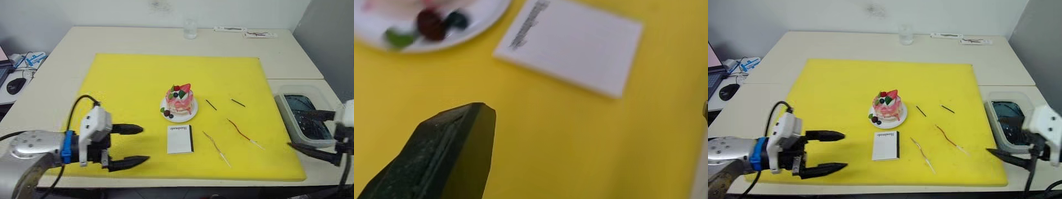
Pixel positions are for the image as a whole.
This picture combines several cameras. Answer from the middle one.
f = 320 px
Confirm or deny: the matchbox seen at (570,40) is wider than 40 mm. Yes
